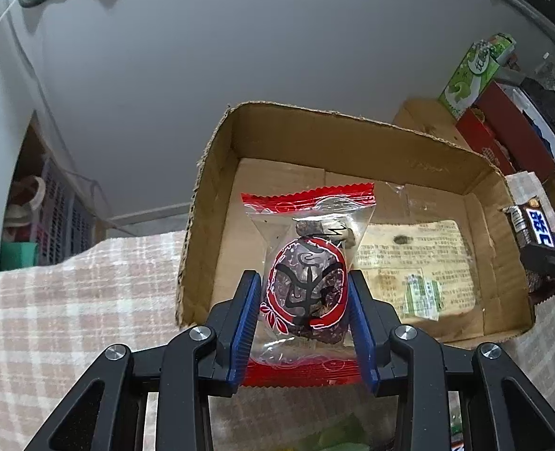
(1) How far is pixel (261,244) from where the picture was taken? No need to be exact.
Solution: 22 centimeters or so.
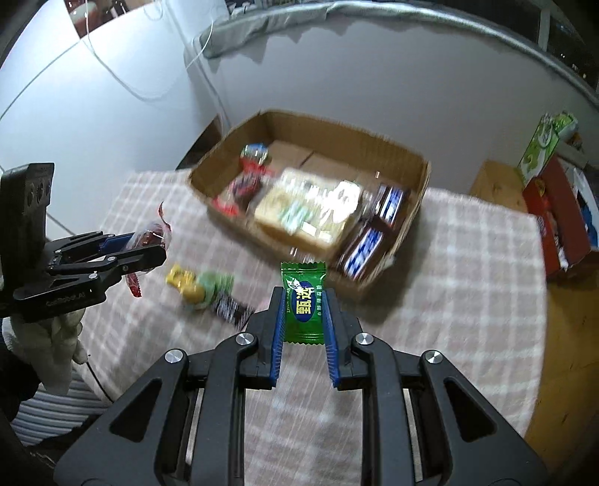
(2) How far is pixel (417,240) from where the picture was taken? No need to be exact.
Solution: 23 centimeters or so.
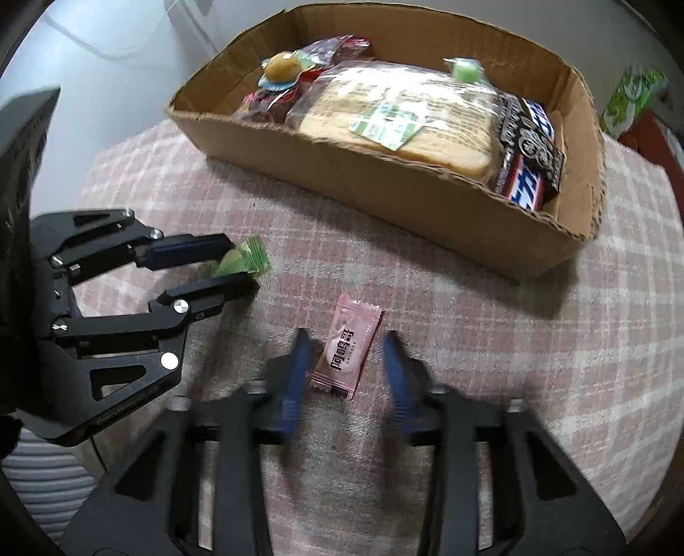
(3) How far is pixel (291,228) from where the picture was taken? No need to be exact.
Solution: 14 centimeters or so.
